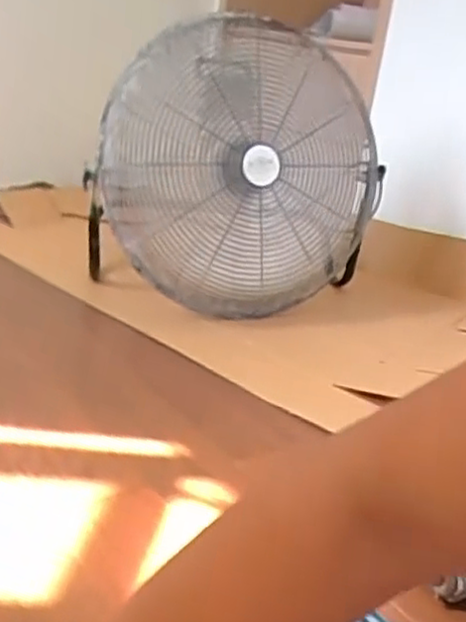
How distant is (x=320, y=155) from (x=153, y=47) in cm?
35.2

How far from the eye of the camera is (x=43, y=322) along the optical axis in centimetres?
119.2

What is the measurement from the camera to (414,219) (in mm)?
1646

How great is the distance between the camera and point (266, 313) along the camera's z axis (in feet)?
4.259

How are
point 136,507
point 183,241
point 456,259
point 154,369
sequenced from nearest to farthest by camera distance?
point 136,507 → point 154,369 → point 183,241 → point 456,259

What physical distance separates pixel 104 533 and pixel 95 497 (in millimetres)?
81

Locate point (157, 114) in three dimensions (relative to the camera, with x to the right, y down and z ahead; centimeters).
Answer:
(-11.8, -30.6, 110.5)

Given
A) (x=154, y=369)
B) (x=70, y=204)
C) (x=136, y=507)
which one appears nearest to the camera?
(x=136, y=507)

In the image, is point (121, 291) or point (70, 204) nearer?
point (121, 291)

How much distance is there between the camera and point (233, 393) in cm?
102.9

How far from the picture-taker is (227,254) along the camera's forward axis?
1.225m

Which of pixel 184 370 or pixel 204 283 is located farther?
pixel 204 283

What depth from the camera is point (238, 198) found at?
46.96 inches

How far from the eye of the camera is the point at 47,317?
122.0 cm

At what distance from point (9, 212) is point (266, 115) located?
637mm

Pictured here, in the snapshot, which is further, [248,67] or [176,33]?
[248,67]

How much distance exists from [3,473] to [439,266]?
999mm

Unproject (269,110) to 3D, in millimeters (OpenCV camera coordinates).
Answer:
(74, -415, 1476)

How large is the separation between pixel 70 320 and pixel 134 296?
0.433 ft

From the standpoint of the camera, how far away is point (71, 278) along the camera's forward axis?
52.96 inches

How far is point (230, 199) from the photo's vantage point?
1.191m

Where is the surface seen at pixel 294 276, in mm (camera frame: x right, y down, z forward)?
(111, -62, 1285)

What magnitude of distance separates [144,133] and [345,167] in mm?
399
